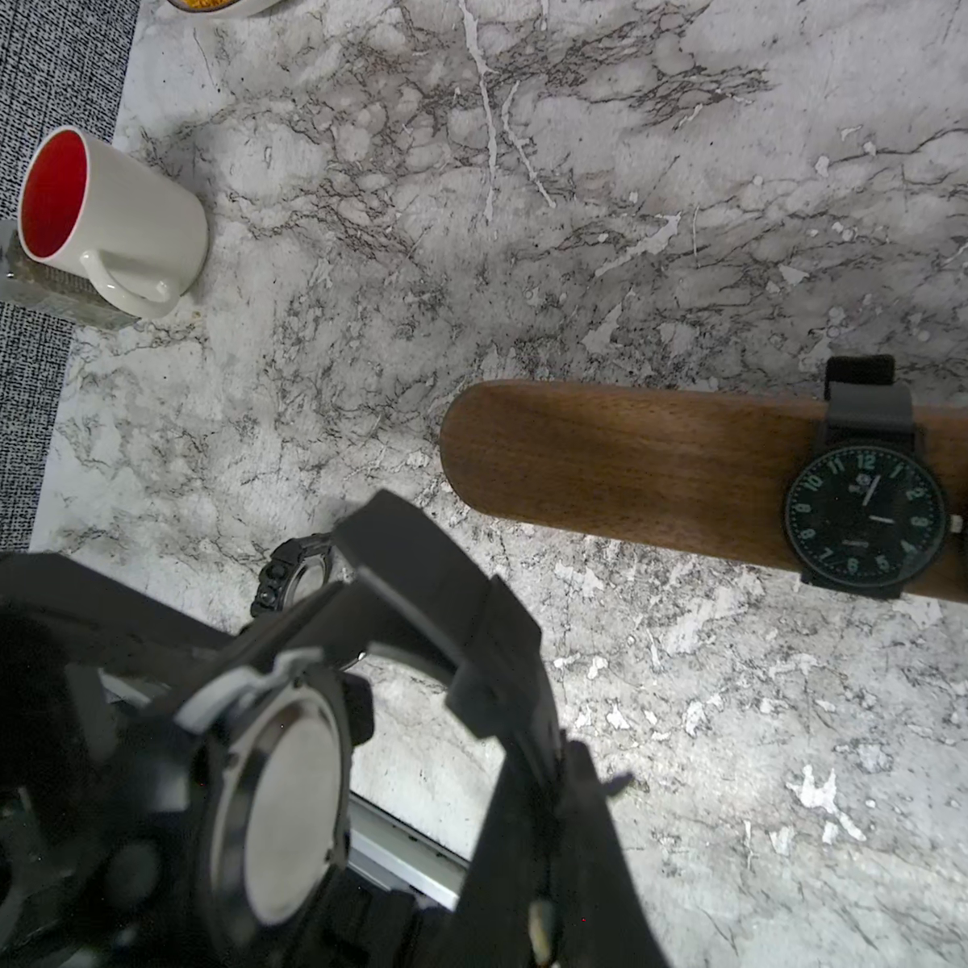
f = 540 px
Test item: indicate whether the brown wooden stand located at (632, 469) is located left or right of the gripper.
right
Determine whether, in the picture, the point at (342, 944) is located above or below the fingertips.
below
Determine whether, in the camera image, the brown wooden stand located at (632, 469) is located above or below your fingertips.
above
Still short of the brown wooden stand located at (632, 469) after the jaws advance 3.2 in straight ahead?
yes
